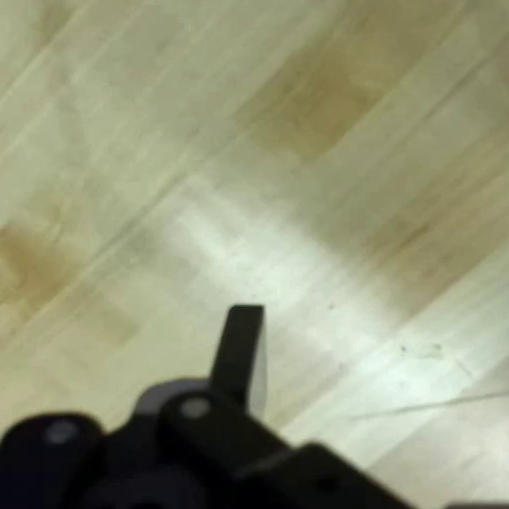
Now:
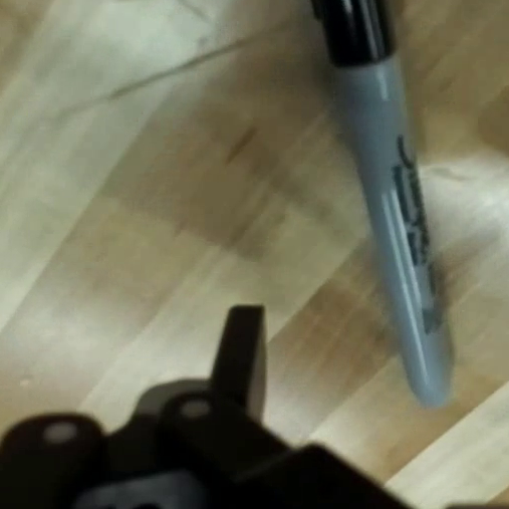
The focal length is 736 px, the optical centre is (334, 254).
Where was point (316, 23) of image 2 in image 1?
out of view
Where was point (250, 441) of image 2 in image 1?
on the gripper
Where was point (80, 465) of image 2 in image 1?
on the gripper
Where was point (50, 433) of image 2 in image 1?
on the gripper
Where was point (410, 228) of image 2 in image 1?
out of view
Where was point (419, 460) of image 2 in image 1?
out of view
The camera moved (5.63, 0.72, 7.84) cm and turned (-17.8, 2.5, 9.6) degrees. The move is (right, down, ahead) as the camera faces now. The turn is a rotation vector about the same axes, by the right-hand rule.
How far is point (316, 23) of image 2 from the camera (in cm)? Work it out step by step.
Match in image 1: out of view, so can't triangulate
Estimated depth ≈ 14.2 cm
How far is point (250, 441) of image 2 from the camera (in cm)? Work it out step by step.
Match in image 1: it moves with the camera, so can't triangulate
Estimated depth ≈ 10.5 cm
